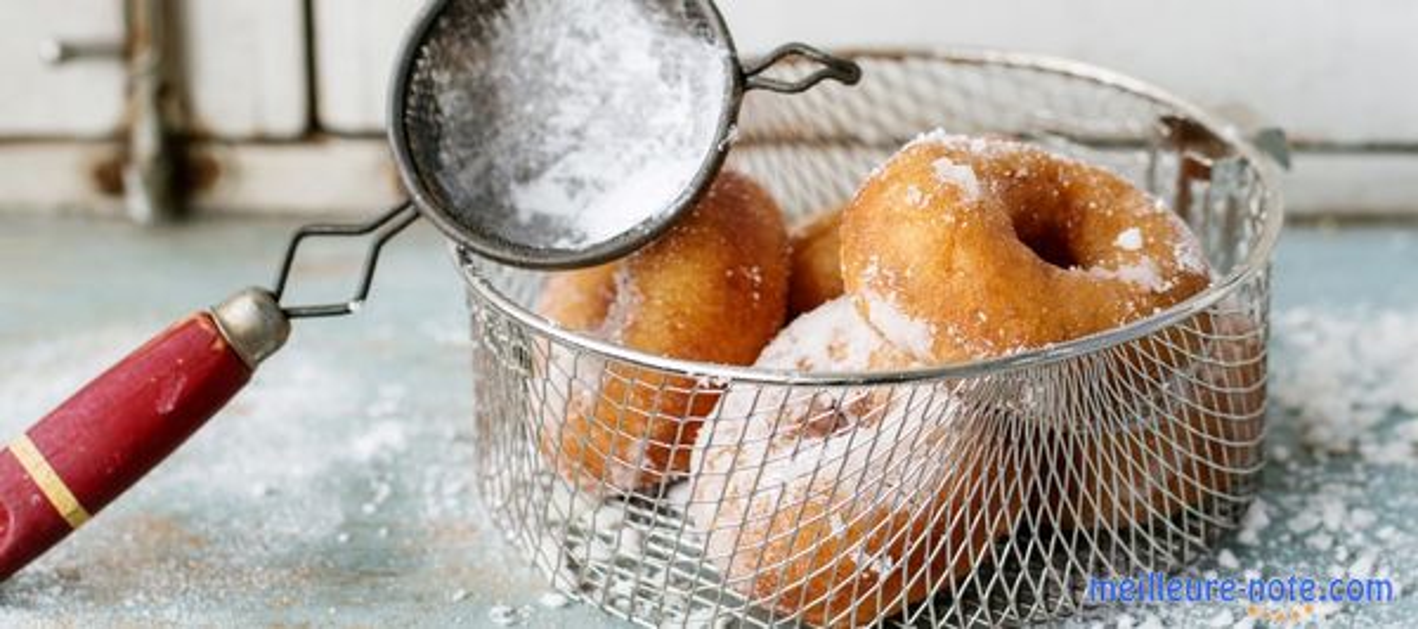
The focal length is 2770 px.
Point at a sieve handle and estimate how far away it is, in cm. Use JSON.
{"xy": [804, 81], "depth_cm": 62.2}
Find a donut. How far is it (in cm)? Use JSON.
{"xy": [1007, 251], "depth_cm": 60.0}
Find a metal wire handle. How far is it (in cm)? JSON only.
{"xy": [365, 273], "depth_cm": 62.7}
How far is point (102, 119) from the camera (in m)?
0.86
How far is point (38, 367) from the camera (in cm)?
74.8
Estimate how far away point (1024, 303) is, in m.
0.60
